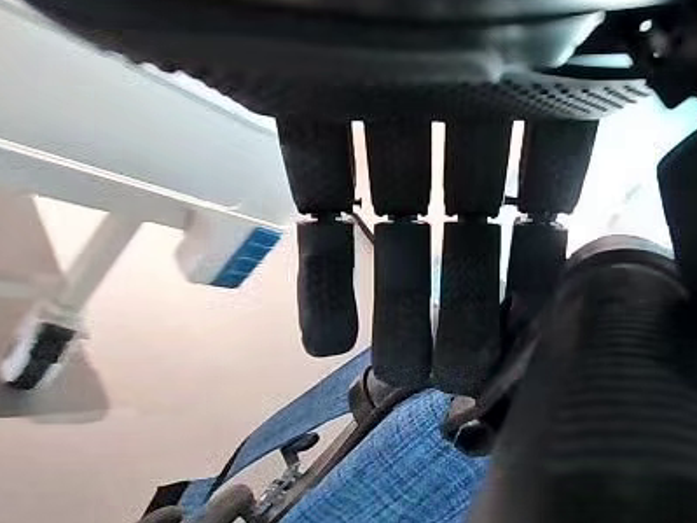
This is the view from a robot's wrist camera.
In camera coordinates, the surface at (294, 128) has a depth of 109 mm.
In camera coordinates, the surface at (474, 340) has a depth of 108 mm.
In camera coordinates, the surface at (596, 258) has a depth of 84 mm.
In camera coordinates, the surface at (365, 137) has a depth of 114 mm.
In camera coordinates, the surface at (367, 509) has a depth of 165 mm.
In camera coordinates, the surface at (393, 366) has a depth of 117 mm.
